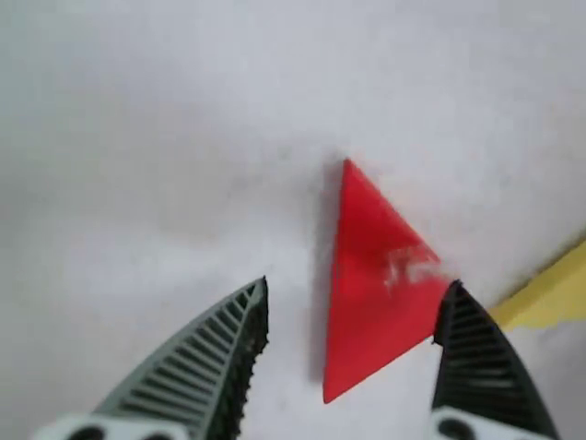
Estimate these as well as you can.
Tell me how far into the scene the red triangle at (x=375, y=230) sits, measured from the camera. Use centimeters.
13.9
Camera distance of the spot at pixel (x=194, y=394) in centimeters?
8.4
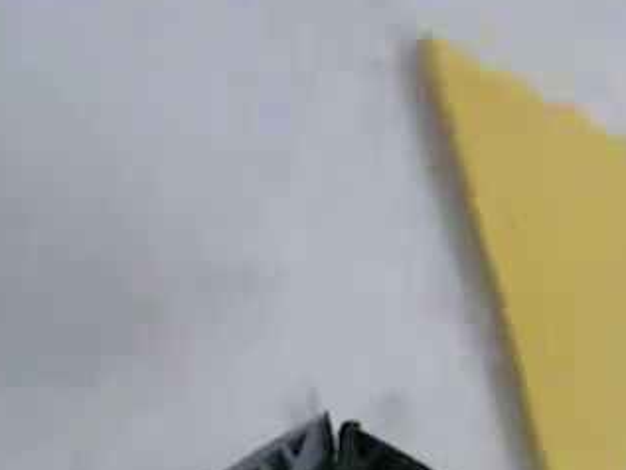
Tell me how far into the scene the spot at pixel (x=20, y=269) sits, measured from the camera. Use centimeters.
17.5
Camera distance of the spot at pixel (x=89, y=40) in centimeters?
16.7
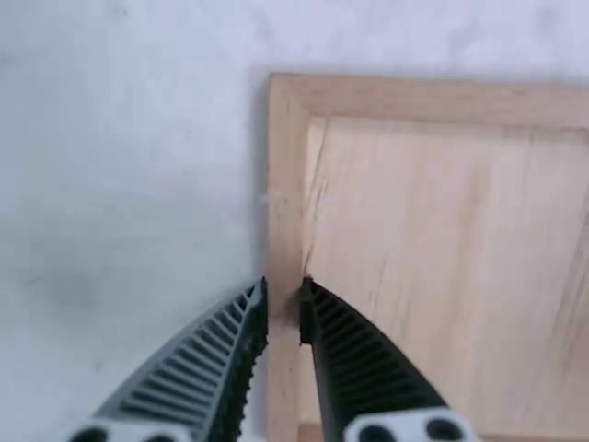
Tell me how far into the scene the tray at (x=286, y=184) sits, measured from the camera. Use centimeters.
11.7
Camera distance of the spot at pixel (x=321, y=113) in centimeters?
11.1
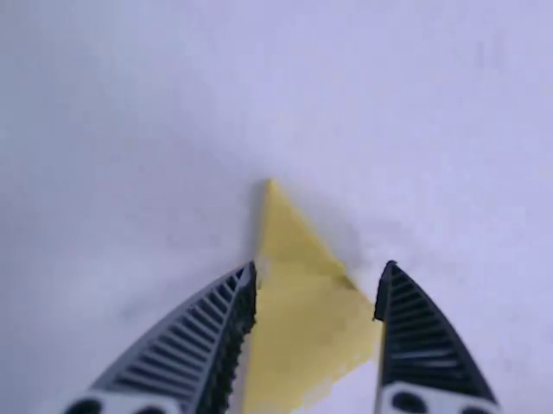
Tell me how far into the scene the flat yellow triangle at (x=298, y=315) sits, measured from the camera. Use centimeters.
14.7
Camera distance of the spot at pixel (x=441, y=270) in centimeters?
15.3
